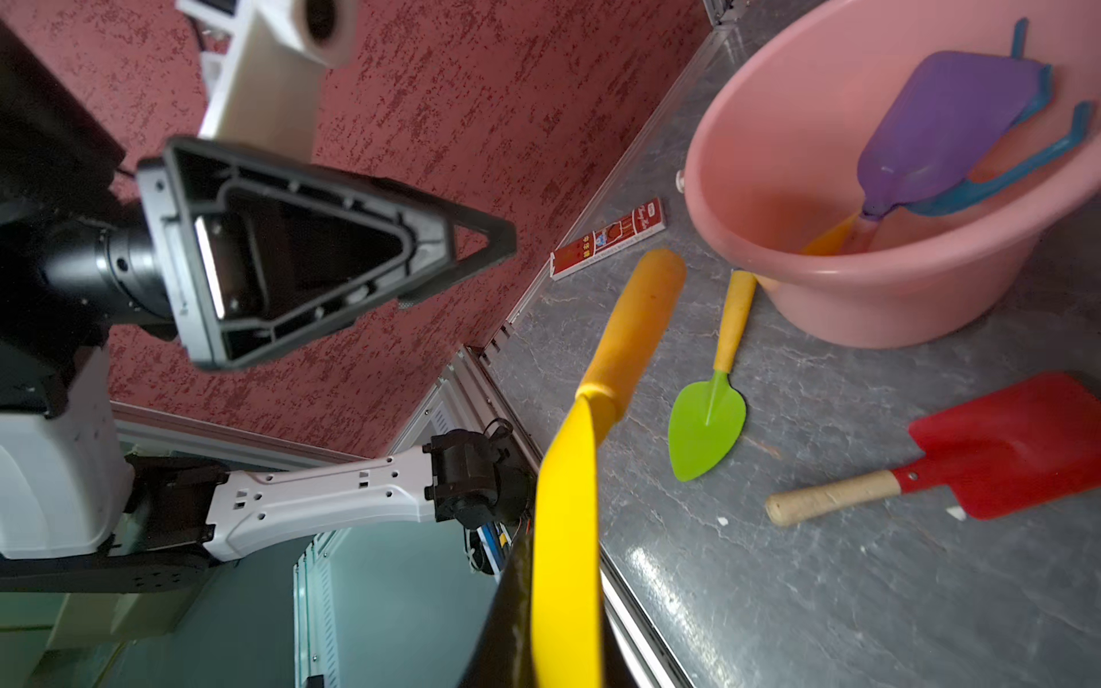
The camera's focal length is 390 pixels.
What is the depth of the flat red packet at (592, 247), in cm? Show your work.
Physical size ≈ 18.7 cm
Endpoints: (551, 269), (663, 211)
Size in the image = √((663 - 551)² + (269 - 211)²) = 126 px
Distance = focal length × physical size / size in the image = 390 × 18.7 / 126 = 57.9 cm
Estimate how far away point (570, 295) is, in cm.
60.1
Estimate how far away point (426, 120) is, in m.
0.538
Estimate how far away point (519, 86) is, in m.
0.578
